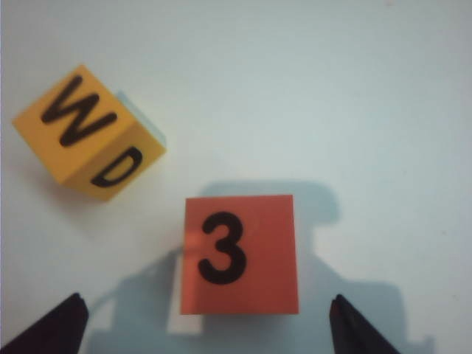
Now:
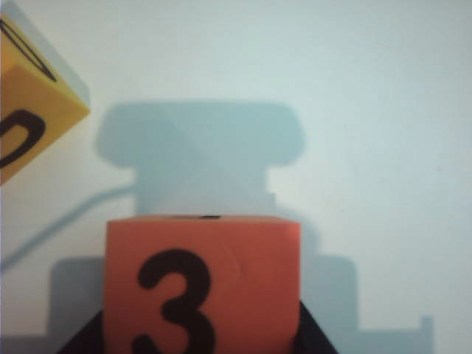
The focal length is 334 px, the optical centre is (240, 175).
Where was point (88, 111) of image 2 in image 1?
[165, 150]
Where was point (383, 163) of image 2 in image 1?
[360, 170]
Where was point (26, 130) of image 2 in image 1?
[132, 160]
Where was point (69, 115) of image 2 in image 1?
[155, 151]
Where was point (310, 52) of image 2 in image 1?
[304, 102]
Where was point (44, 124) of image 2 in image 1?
[142, 156]
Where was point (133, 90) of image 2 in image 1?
[191, 135]
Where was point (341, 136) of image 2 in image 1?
[329, 154]
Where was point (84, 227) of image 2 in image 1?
[162, 221]
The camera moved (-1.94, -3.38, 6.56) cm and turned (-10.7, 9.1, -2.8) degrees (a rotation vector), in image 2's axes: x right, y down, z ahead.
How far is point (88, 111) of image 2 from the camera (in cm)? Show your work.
Same point in image 1: (165, 150)
Lens distortion: small
Without the rotation = (165, 150) rotated by (10.7, -9.1, 2.8) degrees = (106, 77)
Disparity in y = 77 - 111 = -34 px
Pixels from centre = 77 - 175 = -98 px
Depth = (focal length · move down - pixels from centre · move ahead) / disparity = (334 · (-3.38) - (-98) · 6.56) / (-34) = (-1128.92 - (-642.88)) / (-34) = -486.04 / (-34) = 14.3 cm
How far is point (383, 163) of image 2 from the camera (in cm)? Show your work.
Same point in image 1: (360, 170)
Lens distortion: small
Without the rotation = (360, 170) rotated by (10.7, -9.1, 2.8) degrees = (306, 113)
Disparity in x = 306 - 383 = -77 px
Pixels from centre = 306 - 240 = 66 px
Depth = (focal length · move right - pixels from centre · move ahead) / disparity = (334 · (-1.94) - 66 · 6.56) / (-77) = (-647.96 - 432.96) / (-77) = -1080.92 / (-77) = 14.0 cm
